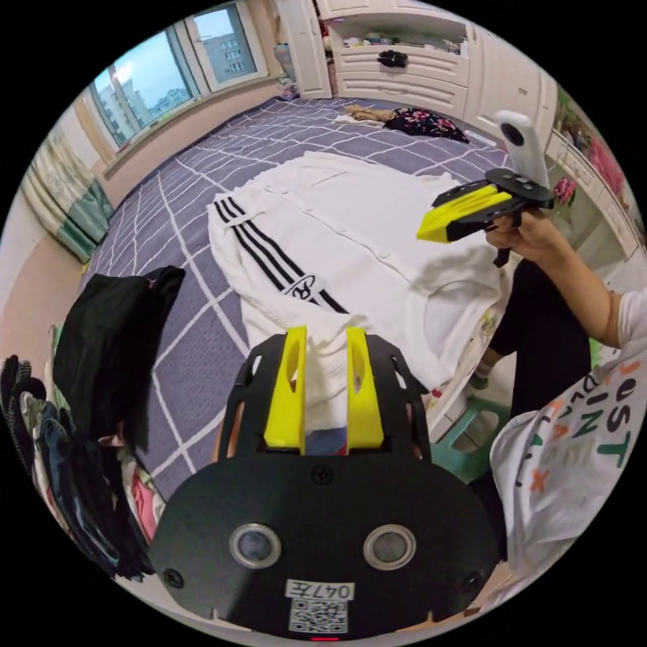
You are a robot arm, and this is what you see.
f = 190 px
- estimated 3D distance, the surface at (367, 202) to the surface at (275, 267): 0.208 m
- the surface at (408, 245) distance from viewpoint: 0.250 m
- depth reading for the surface at (295, 244): 0.273 m
- the surface at (367, 202) depth: 0.296 m
- 3D distance between the surface at (408, 245) and the surface at (295, 244): 0.169 m
- depth to the surface at (437, 315): 0.208 m
- the surface at (275, 267) observed depth: 0.257 m
